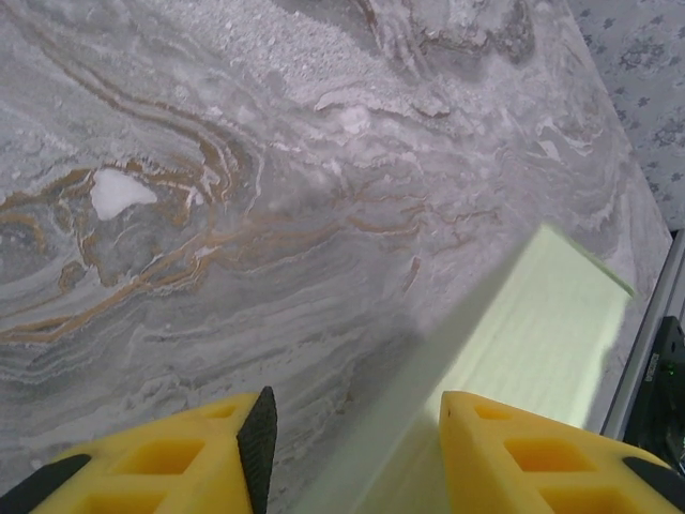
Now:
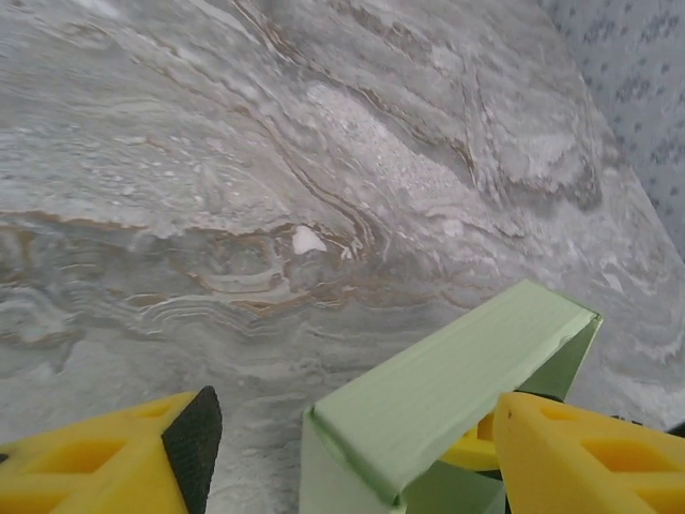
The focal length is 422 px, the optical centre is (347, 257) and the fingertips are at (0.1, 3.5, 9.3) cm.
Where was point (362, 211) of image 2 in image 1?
[211, 122]
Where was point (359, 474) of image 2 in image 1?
out of view
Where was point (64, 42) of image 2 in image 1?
out of view
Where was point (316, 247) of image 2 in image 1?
[138, 201]
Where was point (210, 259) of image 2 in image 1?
out of view
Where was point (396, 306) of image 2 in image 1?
[285, 257]
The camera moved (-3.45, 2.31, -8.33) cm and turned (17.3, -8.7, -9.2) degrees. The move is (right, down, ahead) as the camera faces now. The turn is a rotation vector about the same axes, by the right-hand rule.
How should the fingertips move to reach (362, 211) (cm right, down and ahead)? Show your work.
Match in image 1: (211, 122)
Lens distortion: small
Corrected for the turn = (211, 122) rotated by (-17.3, 8.7, 9.2) degrees = (296, 242)
Disparity in x = 296 − 362 = -66 px
Pixels from centre = 296 − 347 = -51 px
Depth = (focal length × move right − pixels from centre × move ahead) / disparity = (422 × (-3.45) − (-51) × (-8.33)) / (-66) = (-1455.9 − 424.83) / (-66) = -1880.73 / (-66) = 28.5 cm
Right of the camera = (x − centre x) × depth / focal length = (362 − 347) × 28.5 / 422 = 1.0 cm
Down from the camera = (y − centre y) × depth / focal length = (211 − 257) × 28.5 / 422 = -3.1 cm
From the fingertips = (right, down, depth) − fingertips = (1.0, -3.1, 28.5) − (0.1, 3.5, 9.3) = (0.9, -6.6, 19.2) cm
Between the fingers? no
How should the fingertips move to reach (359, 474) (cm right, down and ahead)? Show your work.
Match in image 1: out of view, so can't triangulate
Depth ≈ 11.6 cm
Right of the camera = (x − centre x) × depth / focal length = (359 − 347) × 11.6 / 422 = 0.3 cm
Down from the camera = (y − centre y) × depth / focal length = (474 − 257) × 11.6 / 422 = 6.0 cm
From the fingertips = (right, down, depth) − fingertips = (0.3, 6.0, 11.6) − (0.1, 3.5, 9.3) = (0.2, 2.5, 2.3) cm
Between the fingers? no
